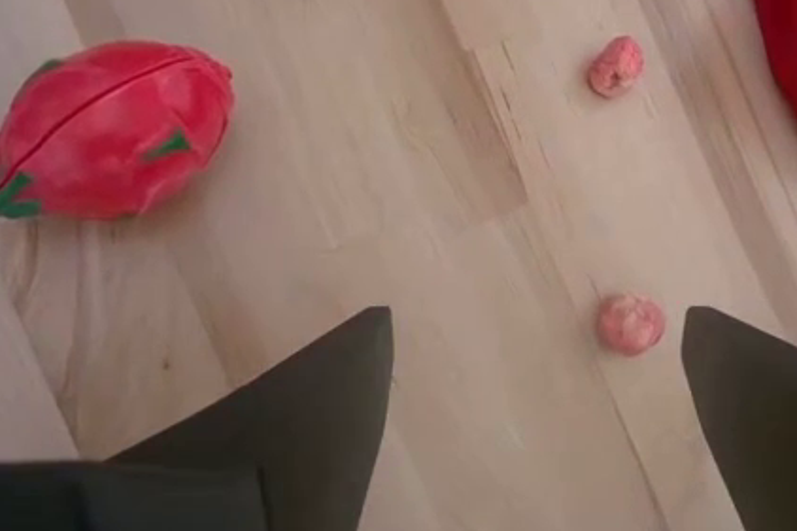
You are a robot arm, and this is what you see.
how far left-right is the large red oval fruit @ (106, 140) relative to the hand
Something like 4.5 in to the left.
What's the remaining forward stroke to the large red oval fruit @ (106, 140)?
Looks like 2.6 in.
